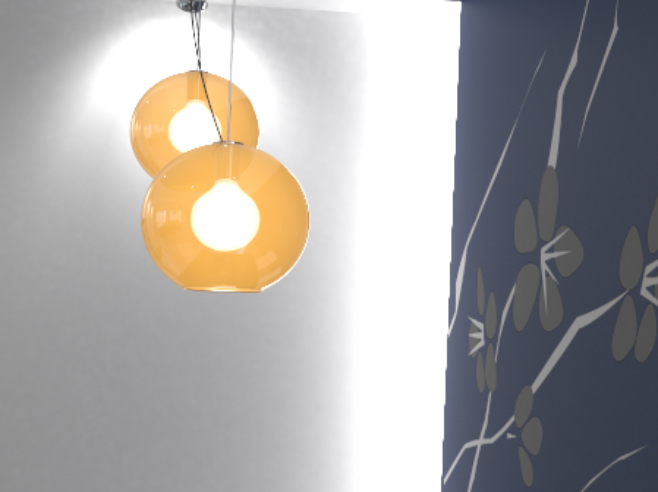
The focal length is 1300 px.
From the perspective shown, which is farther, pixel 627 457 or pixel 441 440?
pixel 441 440

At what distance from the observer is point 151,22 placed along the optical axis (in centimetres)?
668

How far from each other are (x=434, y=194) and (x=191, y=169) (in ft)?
14.2

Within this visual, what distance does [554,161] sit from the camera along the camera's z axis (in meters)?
5.24

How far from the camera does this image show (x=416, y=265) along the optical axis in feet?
22.4

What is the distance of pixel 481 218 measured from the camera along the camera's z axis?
6.11 meters

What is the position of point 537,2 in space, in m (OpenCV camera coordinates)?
(0.84, -0.99, 5.58)

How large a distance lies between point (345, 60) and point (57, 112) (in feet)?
4.91

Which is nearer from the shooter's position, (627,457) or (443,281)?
(627,457)

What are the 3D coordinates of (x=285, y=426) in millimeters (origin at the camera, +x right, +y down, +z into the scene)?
(-222, 926, 6639)

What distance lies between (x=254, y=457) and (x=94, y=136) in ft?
5.99

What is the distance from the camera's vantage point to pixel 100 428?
6.46 meters

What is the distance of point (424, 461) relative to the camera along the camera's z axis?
6761mm

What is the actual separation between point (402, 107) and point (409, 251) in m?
0.74

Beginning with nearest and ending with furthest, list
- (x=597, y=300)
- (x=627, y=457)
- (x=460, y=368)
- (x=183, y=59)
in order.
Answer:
(x=627, y=457) < (x=597, y=300) < (x=460, y=368) < (x=183, y=59)

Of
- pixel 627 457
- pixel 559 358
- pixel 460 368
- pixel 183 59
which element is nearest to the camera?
pixel 627 457

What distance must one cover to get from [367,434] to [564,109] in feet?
7.37

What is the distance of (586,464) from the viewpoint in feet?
15.4

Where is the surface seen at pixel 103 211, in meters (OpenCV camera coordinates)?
(-1.14, -0.18, 6.55)

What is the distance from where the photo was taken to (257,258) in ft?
8.64

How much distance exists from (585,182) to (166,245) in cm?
261

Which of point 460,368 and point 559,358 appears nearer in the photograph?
point 559,358

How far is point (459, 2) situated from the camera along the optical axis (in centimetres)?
669
